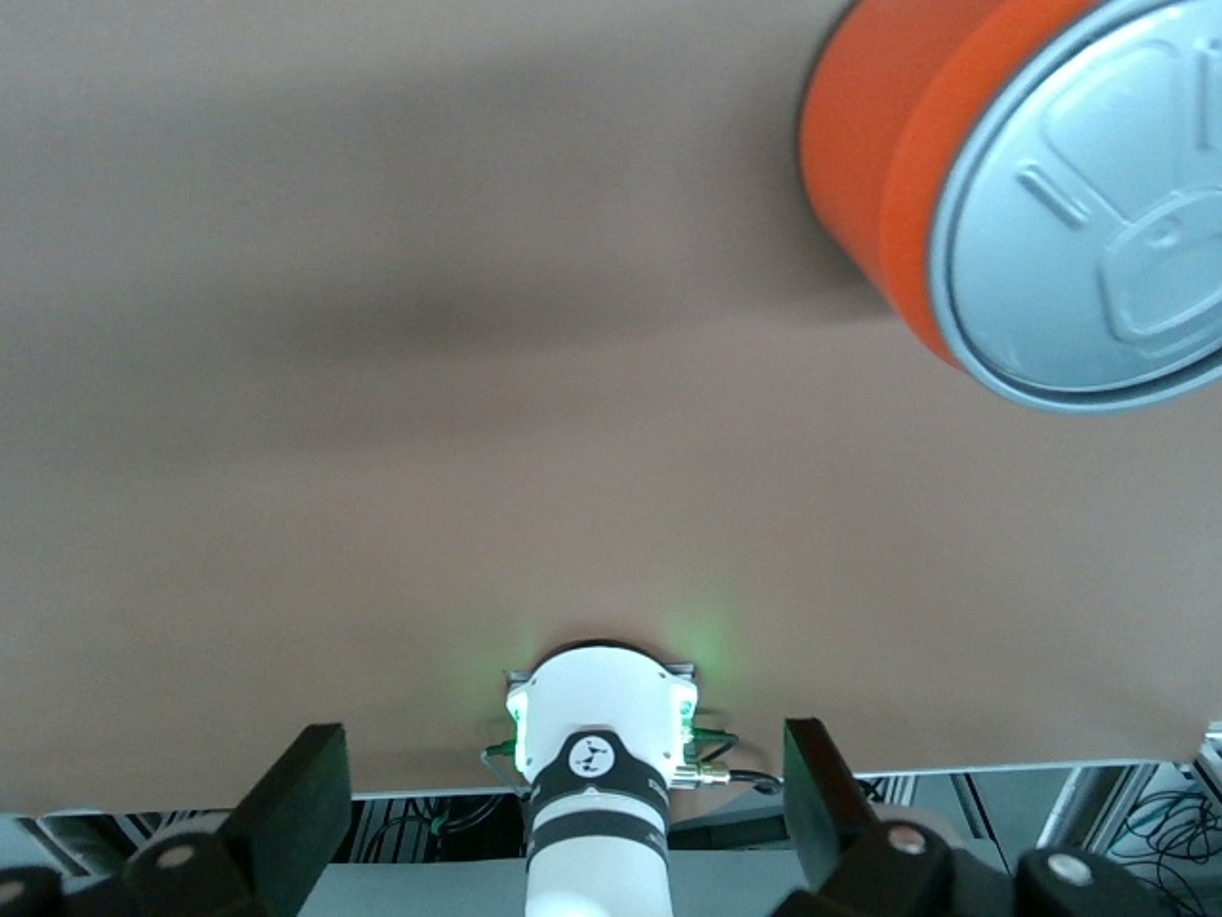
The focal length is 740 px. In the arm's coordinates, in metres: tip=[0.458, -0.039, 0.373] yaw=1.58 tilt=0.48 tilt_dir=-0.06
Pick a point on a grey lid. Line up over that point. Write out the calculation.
Grey lid: at (1075, 253)
Spot straight below the gripper: (612, 224)
Gap right in the image: about 0.180 m
Gap up in the image: about 0.049 m (measured in the arm's xy plane; from this camera angle, the point appears below the landing spot)
Image right, in the arm's axes = (cos(yaw), sin(yaw)) = (cos(1.58), sin(1.58)) = (-0.009, 1.000)
Image up, in the arm's axes = (-sin(yaw), cos(yaw)) = (-1.000, -0.009)
Move = gap right * image right + gap up * image up = 0.180 * (-0.009, 1.000) + 0.049 * (-1.000, -0.009) = (-0.051, 0.180) m
Goal = tip + move = (0.458, -0.039) + (-0.051, 0.180) = (0.407, 0.141) m
Distance to move = sqrt((-0.051)^2 + 0.180^2) = 0.187 m
Already lined up (within 0.02 m)? 0.187 >= 0.02, so no
